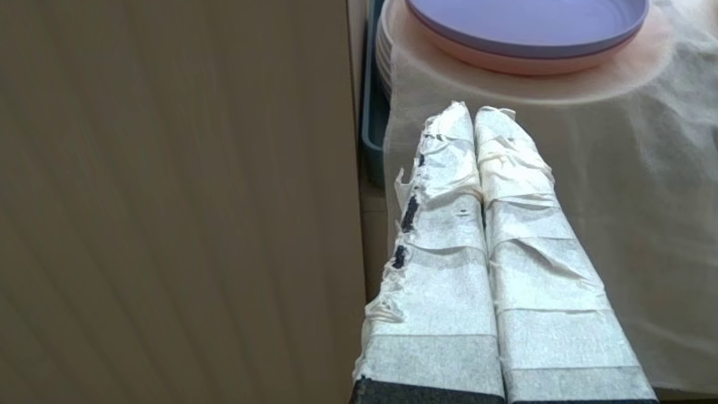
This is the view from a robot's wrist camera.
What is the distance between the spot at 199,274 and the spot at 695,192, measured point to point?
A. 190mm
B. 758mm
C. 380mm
C
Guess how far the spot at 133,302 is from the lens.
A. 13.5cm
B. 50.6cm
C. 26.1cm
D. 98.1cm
B
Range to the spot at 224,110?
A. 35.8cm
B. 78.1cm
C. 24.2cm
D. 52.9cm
A
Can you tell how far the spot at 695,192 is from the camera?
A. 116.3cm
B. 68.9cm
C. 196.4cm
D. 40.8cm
D
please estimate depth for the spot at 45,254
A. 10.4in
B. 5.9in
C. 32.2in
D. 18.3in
D
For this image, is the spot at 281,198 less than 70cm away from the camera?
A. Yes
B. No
A
